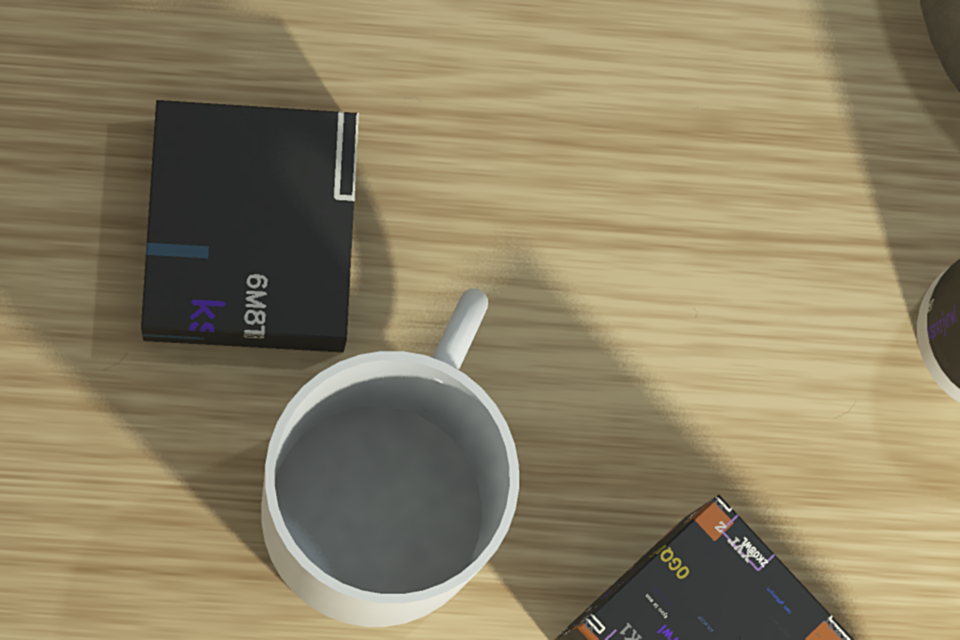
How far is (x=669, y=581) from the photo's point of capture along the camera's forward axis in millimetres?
911

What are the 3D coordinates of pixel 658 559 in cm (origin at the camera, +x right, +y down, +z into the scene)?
(6.0, 8.1, 91.3)

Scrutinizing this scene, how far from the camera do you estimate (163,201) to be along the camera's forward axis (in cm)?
96.9

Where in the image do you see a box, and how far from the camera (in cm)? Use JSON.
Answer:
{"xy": [250, 226], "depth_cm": 97.0}

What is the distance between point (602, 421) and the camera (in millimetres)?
999

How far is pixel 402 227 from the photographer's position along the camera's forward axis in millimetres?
1005

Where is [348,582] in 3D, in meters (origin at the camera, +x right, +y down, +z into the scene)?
(-0.047, 0.095, 0.975)

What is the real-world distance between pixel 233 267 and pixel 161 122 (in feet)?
0.194

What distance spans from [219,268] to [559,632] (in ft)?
0.592

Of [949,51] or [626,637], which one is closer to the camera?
[626,637]

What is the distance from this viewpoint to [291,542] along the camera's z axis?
34.45 inches

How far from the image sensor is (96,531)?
0.974 meters

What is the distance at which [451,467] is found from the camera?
986 millimetres

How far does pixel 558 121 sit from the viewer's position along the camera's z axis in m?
1.018

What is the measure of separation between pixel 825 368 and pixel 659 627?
0.490ft

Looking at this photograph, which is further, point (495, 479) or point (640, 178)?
point (640, 178)

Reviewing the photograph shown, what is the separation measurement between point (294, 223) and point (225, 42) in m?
0.085
